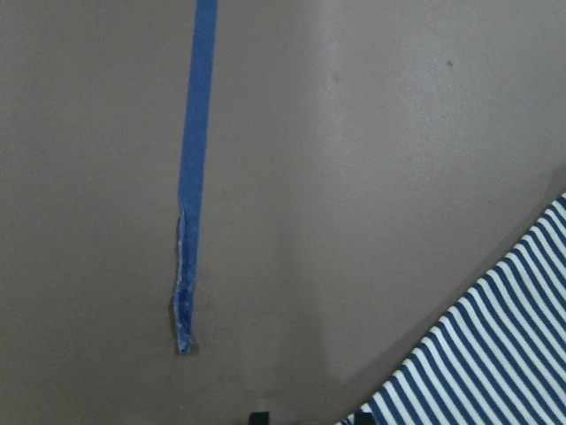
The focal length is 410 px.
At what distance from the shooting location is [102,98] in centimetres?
17.7

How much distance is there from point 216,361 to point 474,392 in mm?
106

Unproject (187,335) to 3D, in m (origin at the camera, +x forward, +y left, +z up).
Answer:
(0.160, 0.038, -0.047)

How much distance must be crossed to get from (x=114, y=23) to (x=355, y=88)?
0.375ft

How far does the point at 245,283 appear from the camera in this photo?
168mm

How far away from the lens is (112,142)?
0.569 feet

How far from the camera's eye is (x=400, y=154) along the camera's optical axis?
19.1cm

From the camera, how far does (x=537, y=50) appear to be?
0.708ft

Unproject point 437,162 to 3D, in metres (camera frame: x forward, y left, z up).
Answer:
(0.193, -0.072, 0.025)

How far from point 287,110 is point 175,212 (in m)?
0.068

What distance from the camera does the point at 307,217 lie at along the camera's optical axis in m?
0.178

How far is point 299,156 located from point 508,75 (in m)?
0.120

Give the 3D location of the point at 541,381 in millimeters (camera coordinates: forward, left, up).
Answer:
(174, -110, -71)

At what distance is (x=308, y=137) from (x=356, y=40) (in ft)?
0.190

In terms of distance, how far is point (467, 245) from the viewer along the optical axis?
18.6cm

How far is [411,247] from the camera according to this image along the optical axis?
18.2 centimetres

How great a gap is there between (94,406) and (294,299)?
0.085 m

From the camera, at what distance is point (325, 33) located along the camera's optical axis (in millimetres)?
199

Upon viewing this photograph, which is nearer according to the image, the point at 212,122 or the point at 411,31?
the point at 212,122

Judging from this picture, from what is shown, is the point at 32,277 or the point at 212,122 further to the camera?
the point at 212,122
